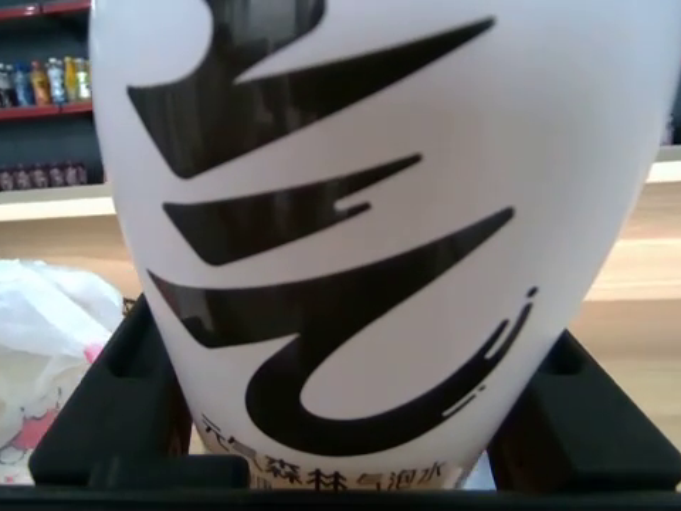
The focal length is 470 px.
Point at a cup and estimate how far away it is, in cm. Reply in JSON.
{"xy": [379, 156], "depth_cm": 4.9}
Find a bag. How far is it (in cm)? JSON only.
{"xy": [2, 320], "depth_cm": 38.3}
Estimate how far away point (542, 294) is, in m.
0.06
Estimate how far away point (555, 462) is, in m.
0.07
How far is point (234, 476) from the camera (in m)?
0.06
